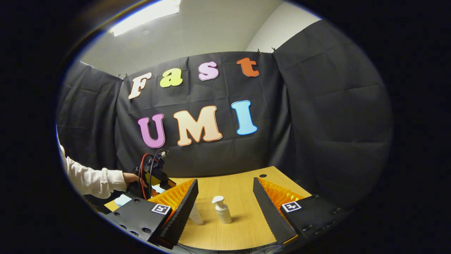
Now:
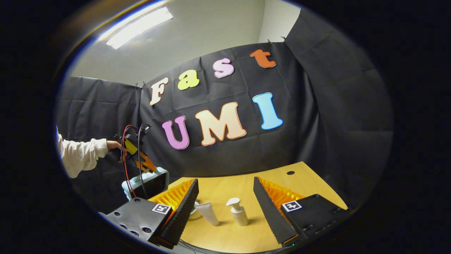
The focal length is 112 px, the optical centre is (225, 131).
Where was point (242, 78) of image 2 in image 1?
[224, 83]
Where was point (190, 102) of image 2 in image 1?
[169, 101]
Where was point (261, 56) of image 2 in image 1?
[247, 65]
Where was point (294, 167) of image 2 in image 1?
[266, 171]
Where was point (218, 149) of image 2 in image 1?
[193, 150]
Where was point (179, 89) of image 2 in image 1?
[160, 86]
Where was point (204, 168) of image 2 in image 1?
[178, 168]
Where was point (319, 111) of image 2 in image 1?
[292, 122]
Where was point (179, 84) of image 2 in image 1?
[162, 81]
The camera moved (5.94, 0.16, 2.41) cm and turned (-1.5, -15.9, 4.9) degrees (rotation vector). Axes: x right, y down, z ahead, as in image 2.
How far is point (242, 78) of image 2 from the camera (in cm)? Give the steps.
Same point in image 1: (224, 83)
Lens distortion: too large to triangulate
Estimated depth ≈ 85.3 cm
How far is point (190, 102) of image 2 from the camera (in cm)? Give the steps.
Same point in image 1: (169, 101)
Lens distortion: too large to triangulate
Estimated depth ≈ 94.2 cm
